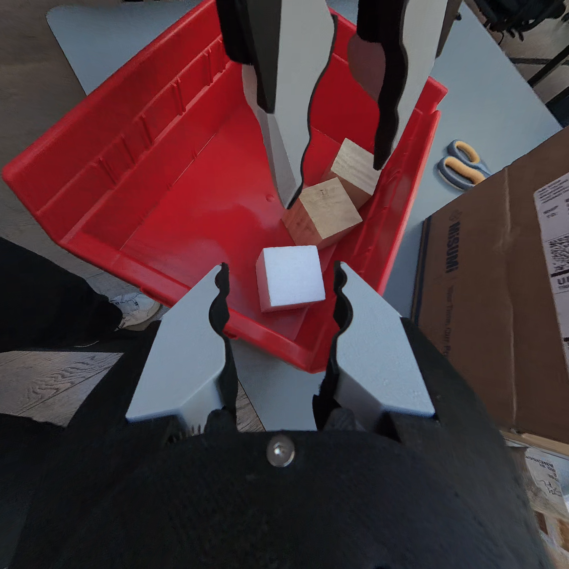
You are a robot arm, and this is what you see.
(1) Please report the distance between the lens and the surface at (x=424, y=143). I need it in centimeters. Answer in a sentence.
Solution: The surface at (x=424, y=143) lies at roughly 20.8 centimeters from the camera.
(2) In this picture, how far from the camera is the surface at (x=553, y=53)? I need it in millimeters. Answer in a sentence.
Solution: The distance from the camera to the surface at (x=553, y=53) is 2412 millimeters.
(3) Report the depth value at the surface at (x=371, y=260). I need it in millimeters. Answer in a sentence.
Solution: The estimated depth of the surface at (x=371, y=260) from the camera is 181 millimeters.
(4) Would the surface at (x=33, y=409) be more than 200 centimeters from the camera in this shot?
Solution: no
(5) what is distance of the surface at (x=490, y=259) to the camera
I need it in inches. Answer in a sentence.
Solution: The distance between the lens and the surface at (x=490, y=259) is 8.1 inches.
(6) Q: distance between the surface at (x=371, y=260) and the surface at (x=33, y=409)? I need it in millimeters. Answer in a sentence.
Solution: A straight line from the surface at (x=371, y=260) to the surface at (x=33, y=409) would be 1104 millimeters long.
